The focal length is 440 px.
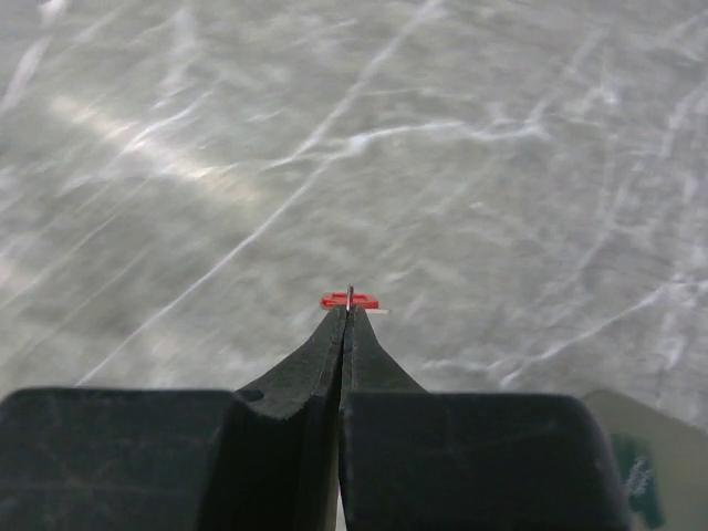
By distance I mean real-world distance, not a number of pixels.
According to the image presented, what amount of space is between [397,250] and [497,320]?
0.096m

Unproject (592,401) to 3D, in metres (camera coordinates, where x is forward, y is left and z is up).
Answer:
(0.332, -0.178, -0.106)

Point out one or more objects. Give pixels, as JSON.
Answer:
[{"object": "separate small red key", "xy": [357, 299]}]

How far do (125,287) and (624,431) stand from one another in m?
0.359

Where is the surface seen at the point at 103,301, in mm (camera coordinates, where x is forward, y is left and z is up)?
(309, 186, -27)

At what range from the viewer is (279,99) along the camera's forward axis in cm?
32.0

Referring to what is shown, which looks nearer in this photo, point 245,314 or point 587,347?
point 245,314

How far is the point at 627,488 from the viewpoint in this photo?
10.42 inches

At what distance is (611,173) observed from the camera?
346 mm

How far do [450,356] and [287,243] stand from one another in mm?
151

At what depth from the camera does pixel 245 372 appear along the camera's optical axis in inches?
12.59

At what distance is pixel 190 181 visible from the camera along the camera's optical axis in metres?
0.314

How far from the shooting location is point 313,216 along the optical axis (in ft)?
1.060

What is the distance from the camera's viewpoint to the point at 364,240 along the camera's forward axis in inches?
12.88

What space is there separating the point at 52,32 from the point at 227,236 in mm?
187

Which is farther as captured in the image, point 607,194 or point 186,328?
point 607,194

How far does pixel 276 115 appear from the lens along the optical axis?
32.0 cm
